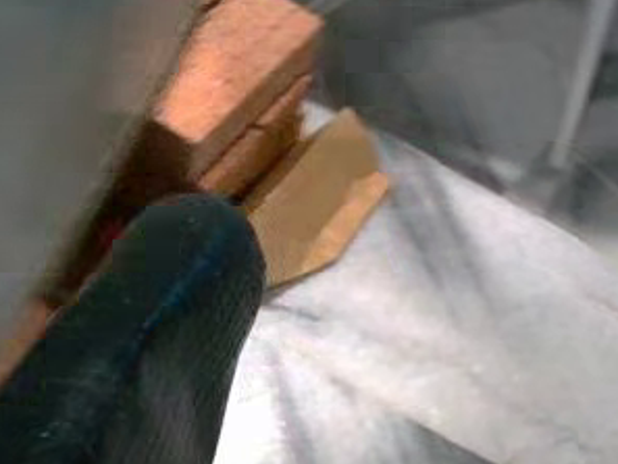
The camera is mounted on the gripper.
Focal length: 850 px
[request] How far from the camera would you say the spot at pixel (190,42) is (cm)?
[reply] 78.0
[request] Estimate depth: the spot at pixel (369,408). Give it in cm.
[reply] 83.5
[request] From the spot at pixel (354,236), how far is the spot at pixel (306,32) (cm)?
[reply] 23.2
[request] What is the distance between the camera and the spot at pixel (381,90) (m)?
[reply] 1.038
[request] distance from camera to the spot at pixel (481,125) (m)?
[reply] 1.040
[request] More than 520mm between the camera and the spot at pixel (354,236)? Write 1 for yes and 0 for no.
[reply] 1
